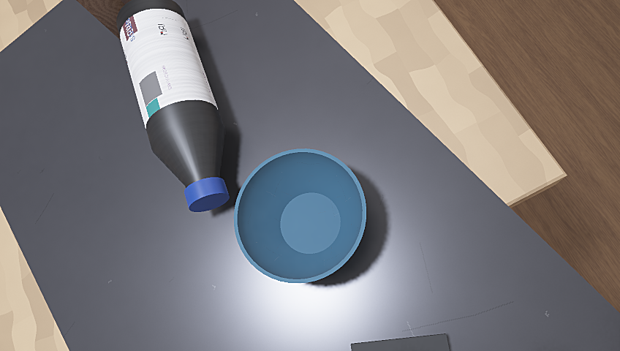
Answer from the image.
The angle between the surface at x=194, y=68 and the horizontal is 67°.
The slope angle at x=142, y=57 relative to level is 12°.
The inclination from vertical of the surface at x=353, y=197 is 26°.
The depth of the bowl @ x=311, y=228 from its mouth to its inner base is 3.6 cm.
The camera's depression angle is 69°.
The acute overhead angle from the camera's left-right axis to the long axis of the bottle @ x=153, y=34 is 68°.
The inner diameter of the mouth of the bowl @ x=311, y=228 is 8.4 cm.
